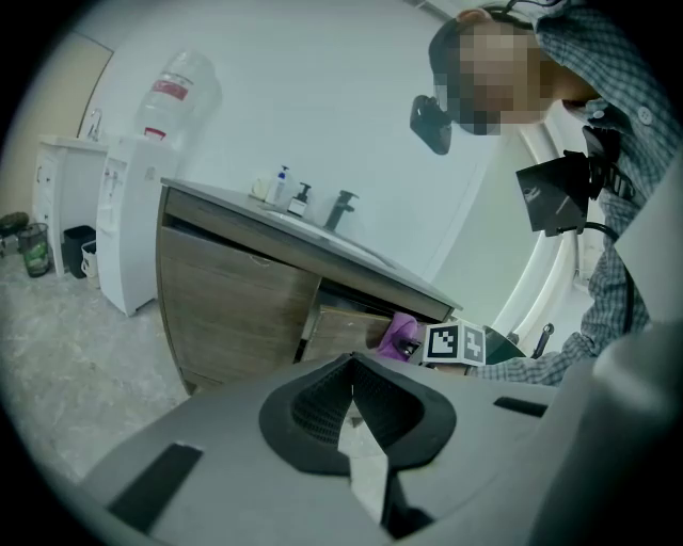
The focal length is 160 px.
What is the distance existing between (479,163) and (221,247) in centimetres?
136.9

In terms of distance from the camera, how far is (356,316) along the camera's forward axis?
339 millimetres

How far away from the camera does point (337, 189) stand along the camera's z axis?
698 mm

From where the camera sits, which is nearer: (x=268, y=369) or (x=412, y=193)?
(x=268, y=369)

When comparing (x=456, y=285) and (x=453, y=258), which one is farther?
(x=456, y=285)

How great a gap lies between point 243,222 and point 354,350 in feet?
1.220

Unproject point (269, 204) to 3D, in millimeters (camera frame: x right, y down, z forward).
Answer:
(-327, -296, 622)

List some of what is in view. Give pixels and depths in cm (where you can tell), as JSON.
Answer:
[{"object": "tap", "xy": [338, 207], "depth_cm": 65.6}, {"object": "cabinet", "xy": [235, 300], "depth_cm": 31.3}, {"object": "cloth", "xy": [404, 334], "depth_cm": 35.1}, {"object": "white water dispenser", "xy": [134, 213]}]

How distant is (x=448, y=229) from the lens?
85.8cm

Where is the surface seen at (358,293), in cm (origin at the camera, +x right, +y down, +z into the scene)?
(2.7, 4.7, 36.7)

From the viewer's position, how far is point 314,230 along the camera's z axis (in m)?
0.632

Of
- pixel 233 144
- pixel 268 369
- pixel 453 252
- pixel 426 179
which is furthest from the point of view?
pixel 453 252

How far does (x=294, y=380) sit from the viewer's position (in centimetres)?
7.2

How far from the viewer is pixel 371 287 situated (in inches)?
13.85

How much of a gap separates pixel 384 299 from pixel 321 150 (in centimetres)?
69.8

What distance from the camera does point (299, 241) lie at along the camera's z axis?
0.292 meters

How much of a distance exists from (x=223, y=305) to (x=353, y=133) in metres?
0.849

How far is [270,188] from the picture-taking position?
23.55 inches
